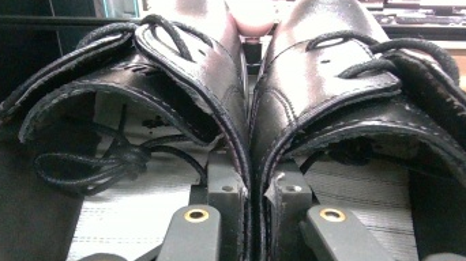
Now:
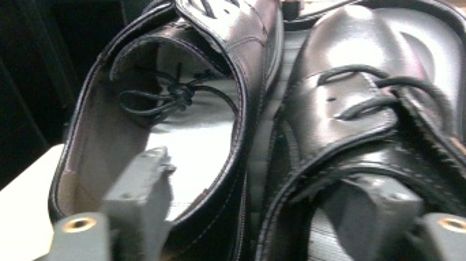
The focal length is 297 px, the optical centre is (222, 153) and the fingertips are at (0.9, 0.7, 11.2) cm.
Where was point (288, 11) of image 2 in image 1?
[250, 54]
